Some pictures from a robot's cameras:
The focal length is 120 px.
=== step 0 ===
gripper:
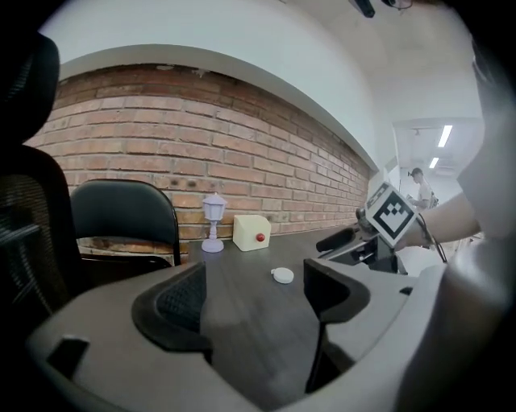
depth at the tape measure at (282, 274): 28.1 cm
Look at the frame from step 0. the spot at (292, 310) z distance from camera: 18.2 cm
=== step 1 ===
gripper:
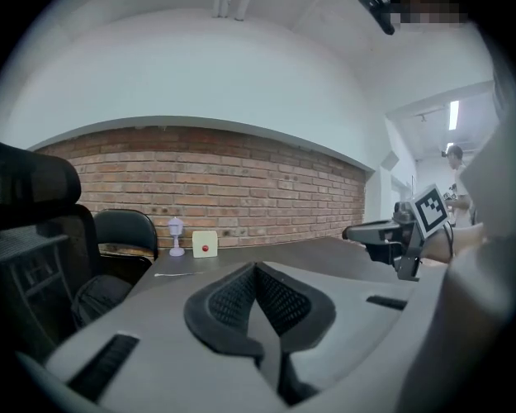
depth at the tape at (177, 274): 38.7 cm
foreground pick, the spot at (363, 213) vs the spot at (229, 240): the spot at (229, 240)
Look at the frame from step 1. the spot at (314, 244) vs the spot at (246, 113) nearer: the spot at (246, 113)
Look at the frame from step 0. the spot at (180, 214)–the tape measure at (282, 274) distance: 38.2 cm
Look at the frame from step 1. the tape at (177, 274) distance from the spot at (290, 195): 76.0 cm
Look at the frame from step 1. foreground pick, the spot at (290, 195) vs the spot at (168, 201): the spot at (168, 201)
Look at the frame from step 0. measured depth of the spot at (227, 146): 43.9 cm
